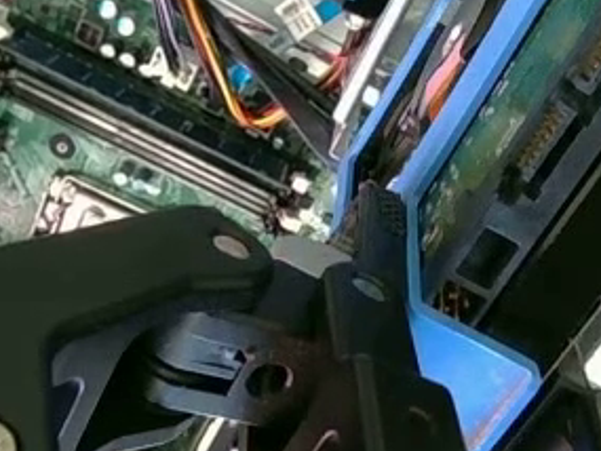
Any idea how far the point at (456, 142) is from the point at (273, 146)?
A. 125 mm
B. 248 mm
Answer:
B
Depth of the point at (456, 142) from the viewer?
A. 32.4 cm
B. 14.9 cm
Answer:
B
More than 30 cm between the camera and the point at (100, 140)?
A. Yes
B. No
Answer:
A
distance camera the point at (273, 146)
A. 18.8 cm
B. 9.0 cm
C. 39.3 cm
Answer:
C
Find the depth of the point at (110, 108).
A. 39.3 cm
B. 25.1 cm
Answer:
A
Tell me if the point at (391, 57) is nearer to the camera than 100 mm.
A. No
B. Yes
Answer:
A
